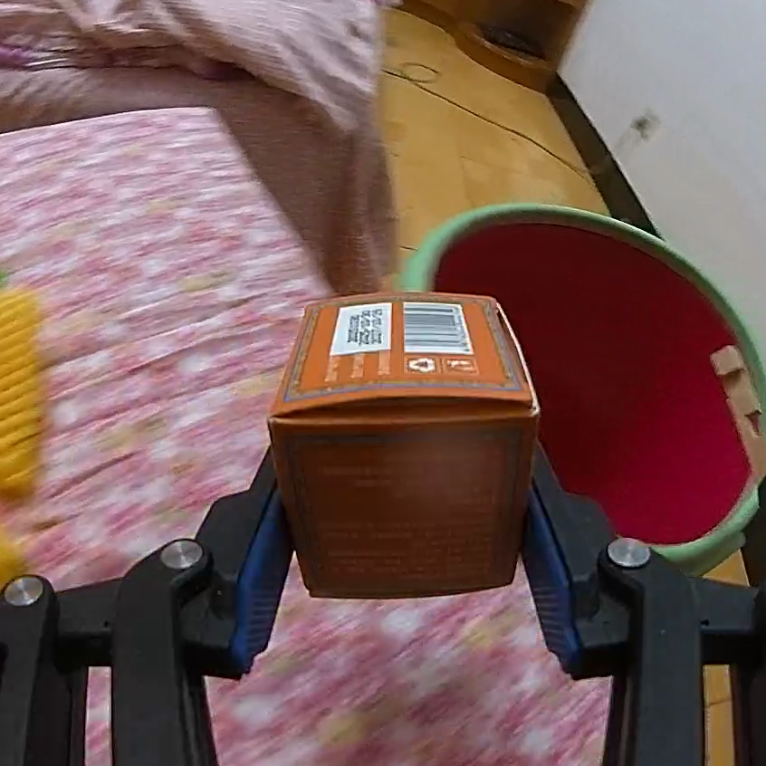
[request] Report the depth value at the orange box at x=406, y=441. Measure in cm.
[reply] 8.7 cm
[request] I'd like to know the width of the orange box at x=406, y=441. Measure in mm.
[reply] 43 mm
